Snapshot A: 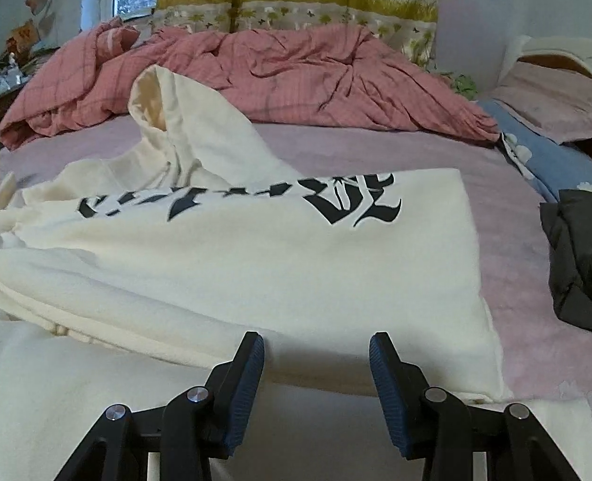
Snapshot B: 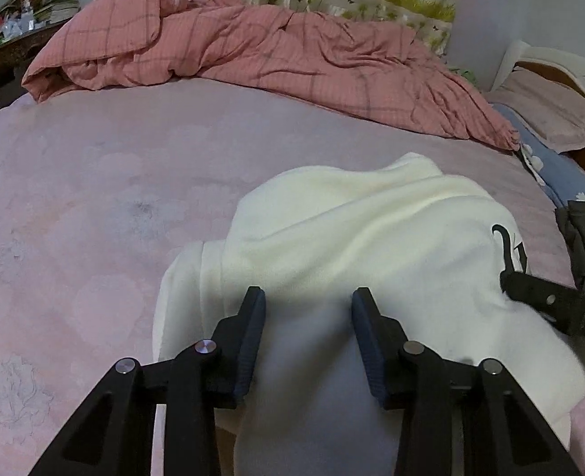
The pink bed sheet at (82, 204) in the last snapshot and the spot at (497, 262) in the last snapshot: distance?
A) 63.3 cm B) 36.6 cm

B)

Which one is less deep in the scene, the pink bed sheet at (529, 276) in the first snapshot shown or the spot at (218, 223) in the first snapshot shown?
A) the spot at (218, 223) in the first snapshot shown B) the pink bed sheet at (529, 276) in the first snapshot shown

A)

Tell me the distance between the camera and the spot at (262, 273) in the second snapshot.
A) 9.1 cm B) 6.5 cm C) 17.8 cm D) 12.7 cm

D)

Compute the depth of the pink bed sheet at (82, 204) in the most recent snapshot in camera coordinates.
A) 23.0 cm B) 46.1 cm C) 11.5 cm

A)

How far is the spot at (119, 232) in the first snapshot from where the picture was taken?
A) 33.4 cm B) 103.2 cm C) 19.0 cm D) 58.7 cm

C)

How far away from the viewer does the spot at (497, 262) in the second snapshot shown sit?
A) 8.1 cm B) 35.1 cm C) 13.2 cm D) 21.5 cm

C)

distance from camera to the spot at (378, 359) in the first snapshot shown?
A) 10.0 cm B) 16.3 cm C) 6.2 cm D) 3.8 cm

A)

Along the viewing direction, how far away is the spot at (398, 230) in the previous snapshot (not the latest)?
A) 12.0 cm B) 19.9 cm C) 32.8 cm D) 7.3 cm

B)

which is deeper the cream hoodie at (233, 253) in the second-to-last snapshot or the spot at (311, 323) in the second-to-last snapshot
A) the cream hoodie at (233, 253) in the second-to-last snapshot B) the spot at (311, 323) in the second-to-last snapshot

A)

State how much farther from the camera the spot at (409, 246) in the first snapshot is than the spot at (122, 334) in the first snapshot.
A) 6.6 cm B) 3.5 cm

A)

